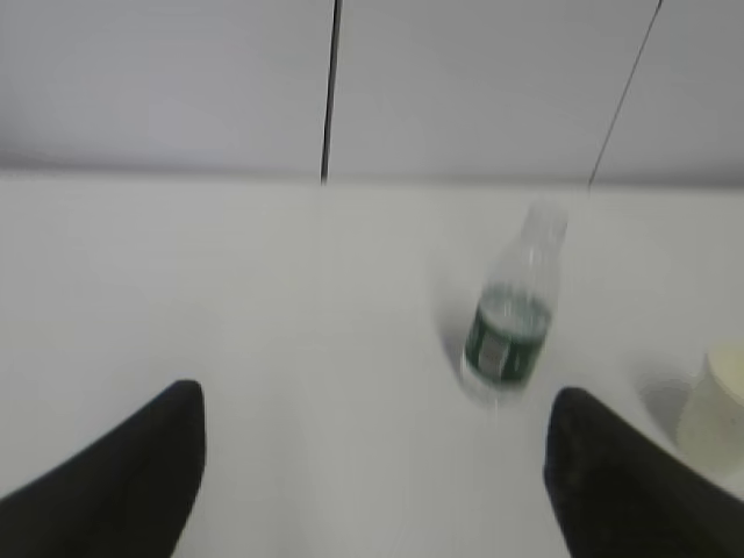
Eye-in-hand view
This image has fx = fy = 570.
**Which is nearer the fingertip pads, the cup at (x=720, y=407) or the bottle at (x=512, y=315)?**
Out of the cup at (x=720, y=407) and the bottle at (x=512, y=315), the TCP is closer to the bottle.

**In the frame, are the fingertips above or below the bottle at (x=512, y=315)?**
The fingertips appear below the bottle at (x=512, y=315) in the frame.

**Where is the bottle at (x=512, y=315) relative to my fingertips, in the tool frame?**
Using the gripper's own axes, the move from the fingertips to the bottle at (x=512, y=315) is 3.9 inches to the right, 4.6 inches down and 11.0 inches forward.

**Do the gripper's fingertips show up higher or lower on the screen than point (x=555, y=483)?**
In the shot, the gripper's fingertips appear higher than point (x=555, y=483).

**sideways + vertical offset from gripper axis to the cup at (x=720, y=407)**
The sideways and vertical offset from the gripper's axis to the cup at (x=720, y=407) is 9.4 inches to the right and 6.6 inches down.

